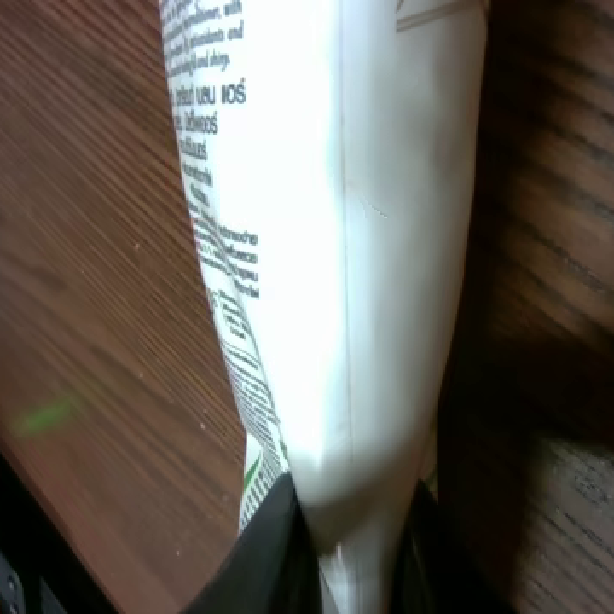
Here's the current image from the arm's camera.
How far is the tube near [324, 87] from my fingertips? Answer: about 6.8 cm
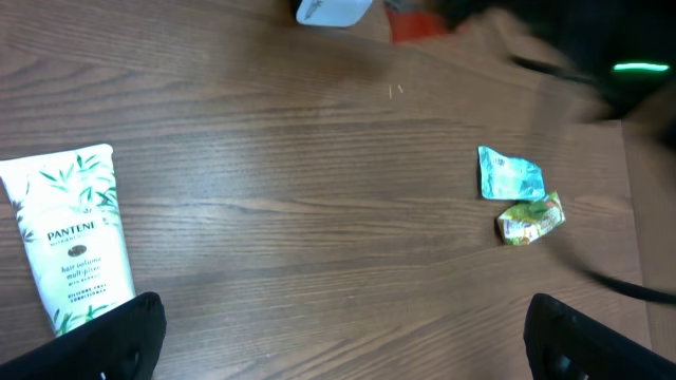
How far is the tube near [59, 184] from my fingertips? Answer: about 28.1 cm
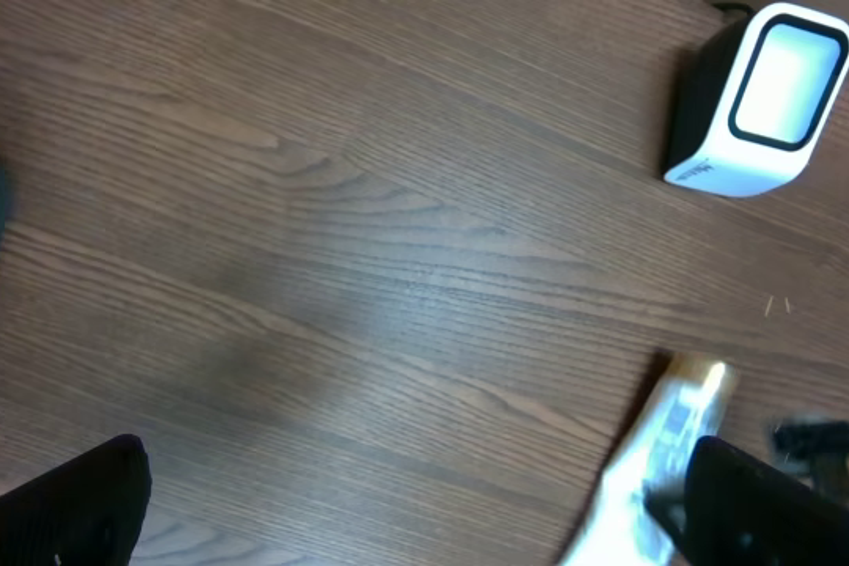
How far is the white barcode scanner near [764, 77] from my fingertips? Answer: about 41.0 cm
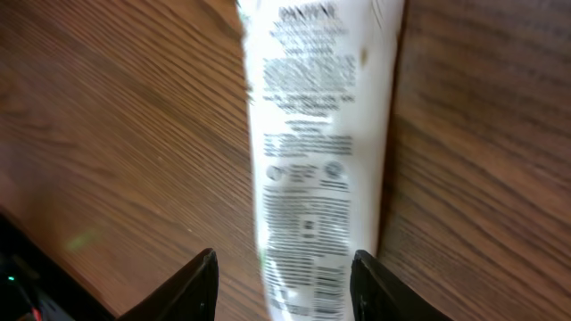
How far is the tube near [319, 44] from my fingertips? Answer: about 8.3 cm
